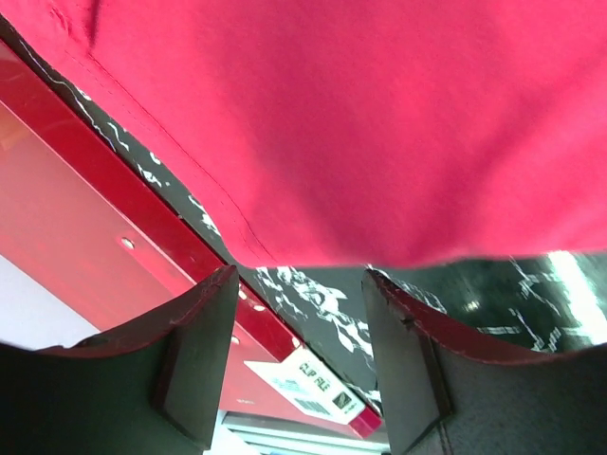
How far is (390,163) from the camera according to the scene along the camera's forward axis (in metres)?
0.118

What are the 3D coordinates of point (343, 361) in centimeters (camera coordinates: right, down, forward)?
(2.4, 7.9, 22.4)

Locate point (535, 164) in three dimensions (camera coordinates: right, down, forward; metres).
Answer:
(0.062, -0.018, 0.098)

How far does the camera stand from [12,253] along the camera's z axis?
0.312 m

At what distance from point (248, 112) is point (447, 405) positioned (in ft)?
0.341

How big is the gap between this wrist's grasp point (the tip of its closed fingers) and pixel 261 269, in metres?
0.048

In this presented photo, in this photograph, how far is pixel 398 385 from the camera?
10.0cm

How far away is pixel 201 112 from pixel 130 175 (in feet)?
0.219

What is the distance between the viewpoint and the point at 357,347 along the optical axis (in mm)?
207

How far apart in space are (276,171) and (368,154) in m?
0.038

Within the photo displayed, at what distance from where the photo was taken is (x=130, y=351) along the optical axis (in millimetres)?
63

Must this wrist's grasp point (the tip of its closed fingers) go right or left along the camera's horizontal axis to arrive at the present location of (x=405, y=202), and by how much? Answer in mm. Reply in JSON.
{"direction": "right", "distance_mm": 36}

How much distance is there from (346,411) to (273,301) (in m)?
0.101

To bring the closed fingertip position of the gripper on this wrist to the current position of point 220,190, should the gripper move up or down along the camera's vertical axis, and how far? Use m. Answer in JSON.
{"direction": "up", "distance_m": 0.037}

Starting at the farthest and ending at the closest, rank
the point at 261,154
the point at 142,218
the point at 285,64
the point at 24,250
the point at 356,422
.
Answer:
the point at 24,250
the point at 356,422
the point at 142,218
the point at 261,154
the point at 285,64

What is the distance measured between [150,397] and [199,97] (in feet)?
0.330

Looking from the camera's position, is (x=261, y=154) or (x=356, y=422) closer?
(x=261, y=154)

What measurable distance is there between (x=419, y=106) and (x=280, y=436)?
0.371m

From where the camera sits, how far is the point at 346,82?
0.105m

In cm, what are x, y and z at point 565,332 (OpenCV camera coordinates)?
(10.1, 3.9, 14.2)

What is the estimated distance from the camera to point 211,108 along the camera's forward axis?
13.1 centimetres

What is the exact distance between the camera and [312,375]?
0.763ft

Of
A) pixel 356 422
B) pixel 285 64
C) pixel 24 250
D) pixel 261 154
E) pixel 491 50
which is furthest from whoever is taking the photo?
pixel 24 250

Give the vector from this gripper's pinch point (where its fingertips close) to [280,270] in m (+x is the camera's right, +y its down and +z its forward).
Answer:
(-0.010, 0.001, 0.037)

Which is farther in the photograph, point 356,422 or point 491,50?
point 356,422

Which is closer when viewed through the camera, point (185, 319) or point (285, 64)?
point (185, 319)

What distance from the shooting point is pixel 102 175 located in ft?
0.572
